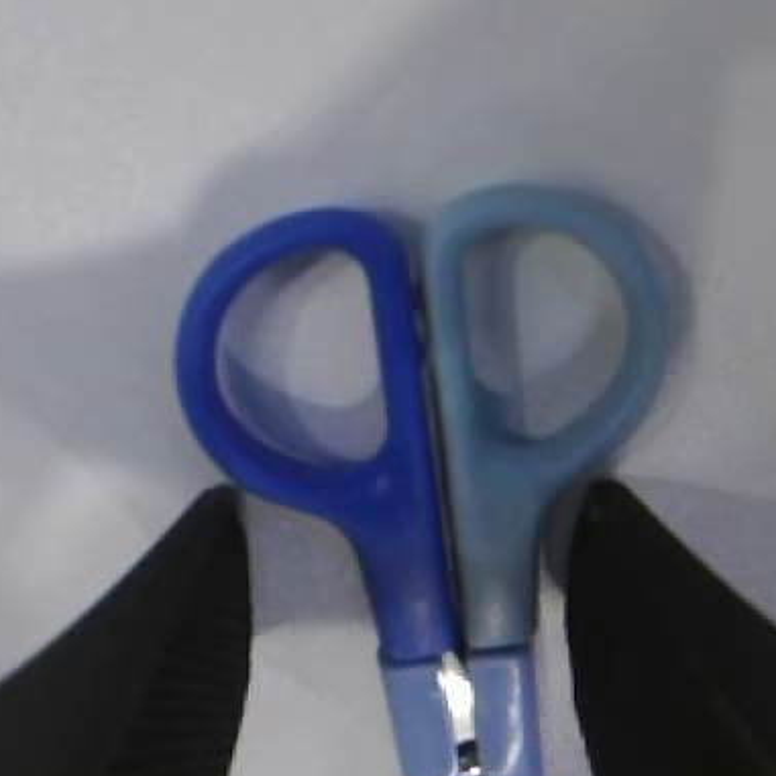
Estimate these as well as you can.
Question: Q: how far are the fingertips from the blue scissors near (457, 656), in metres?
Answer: Approximately 0.018 metres

